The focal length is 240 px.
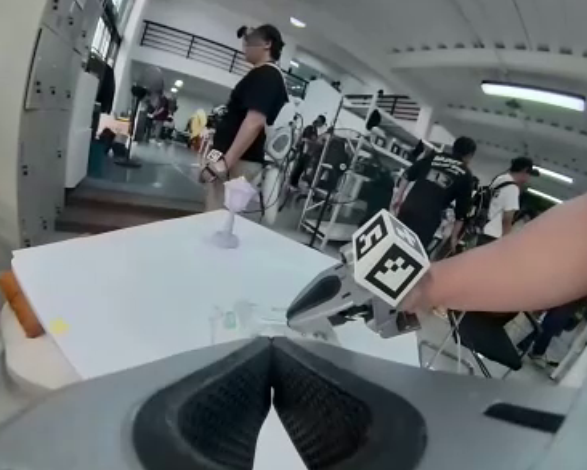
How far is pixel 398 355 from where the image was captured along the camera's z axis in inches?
17.46

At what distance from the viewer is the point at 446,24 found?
73.32 inches

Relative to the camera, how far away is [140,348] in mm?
271

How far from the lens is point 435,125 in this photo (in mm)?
4229

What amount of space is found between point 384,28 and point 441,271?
348.8 cm

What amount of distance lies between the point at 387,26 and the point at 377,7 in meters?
0.386

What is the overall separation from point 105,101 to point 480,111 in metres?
6.115

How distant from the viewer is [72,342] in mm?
227

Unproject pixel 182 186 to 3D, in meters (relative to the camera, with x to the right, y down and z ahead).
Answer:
(-1.416, -0.608, 2.839)

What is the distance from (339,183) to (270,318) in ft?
10.072

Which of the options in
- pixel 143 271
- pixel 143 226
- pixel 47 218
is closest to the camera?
pixel 143 271

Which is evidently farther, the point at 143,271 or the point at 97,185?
the point at 97,185

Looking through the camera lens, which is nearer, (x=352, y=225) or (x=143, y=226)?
(x=143, y=226)

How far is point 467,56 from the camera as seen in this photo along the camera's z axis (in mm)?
2118

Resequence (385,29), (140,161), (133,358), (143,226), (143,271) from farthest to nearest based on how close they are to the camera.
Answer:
(140,161) > (385,29) > (143,226) > (143,271) > (133,358)

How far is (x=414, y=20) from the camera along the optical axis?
201.5 cm

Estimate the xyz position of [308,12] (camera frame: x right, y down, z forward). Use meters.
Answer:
(0.255, -2.694, 2.273)

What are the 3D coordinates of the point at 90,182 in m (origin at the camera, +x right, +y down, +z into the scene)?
(-2.074, -0.523, 1.952)

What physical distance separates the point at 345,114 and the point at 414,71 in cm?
139.1

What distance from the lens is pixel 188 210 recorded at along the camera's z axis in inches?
90.55

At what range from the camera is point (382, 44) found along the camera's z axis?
2.778 metres

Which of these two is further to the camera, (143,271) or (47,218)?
(47,218)

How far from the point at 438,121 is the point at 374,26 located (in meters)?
2.547
